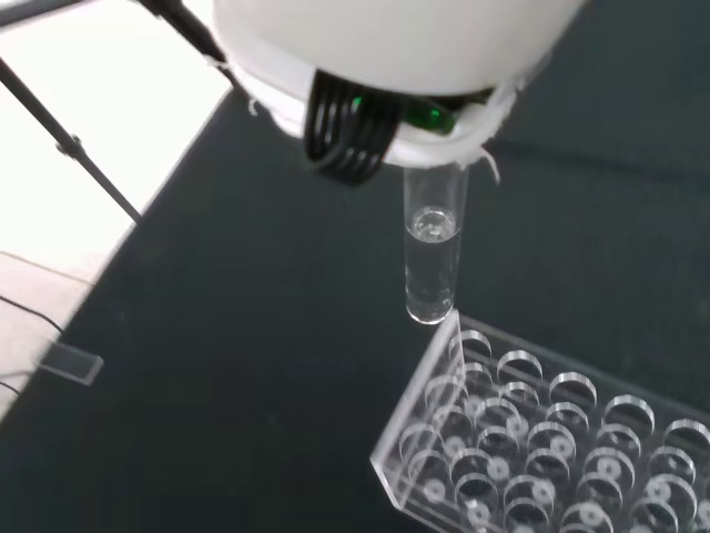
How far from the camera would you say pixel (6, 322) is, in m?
1.644 meters
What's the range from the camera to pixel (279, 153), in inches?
19.7 inches
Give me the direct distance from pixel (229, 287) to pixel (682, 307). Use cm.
27.2 centimeters
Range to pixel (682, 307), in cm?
38.1 centimeters
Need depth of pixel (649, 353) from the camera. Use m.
0.370 meters
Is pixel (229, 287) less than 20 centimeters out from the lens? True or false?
false
